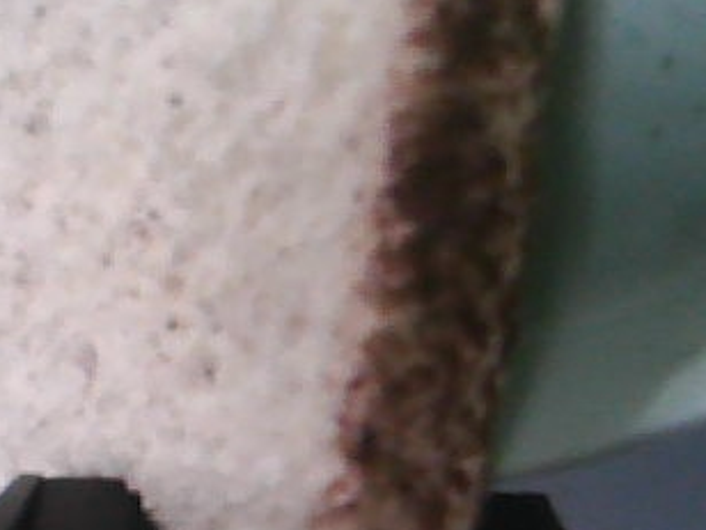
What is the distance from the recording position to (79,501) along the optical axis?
10.9 centimetres

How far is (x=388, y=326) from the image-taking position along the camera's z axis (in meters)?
0.089

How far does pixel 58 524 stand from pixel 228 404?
0.021 m

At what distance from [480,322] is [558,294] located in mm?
18

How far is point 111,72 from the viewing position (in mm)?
104

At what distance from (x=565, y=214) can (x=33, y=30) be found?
2.13 inches

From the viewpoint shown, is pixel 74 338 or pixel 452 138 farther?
pixel 74 338

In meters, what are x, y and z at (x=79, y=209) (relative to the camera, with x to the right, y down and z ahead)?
(-0.027, -0.005, 0.111)

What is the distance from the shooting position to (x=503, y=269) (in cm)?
9.0

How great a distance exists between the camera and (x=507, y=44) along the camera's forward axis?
0.281 feet

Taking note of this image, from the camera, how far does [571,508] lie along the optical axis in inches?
5.31

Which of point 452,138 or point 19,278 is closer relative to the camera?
point 452,138

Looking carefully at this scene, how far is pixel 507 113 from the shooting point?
87 millimetres

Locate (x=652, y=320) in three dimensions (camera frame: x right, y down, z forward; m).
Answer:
(0.027, 0.005, 0.103)

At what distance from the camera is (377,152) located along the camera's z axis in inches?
3.41

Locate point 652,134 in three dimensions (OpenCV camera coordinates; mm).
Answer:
(26, -11, 101)

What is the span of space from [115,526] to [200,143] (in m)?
0.037

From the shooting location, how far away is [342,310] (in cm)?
9.1

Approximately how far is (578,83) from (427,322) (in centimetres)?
2.7

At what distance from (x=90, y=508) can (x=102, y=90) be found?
4.0cm

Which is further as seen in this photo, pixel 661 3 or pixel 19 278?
pixel 19 278
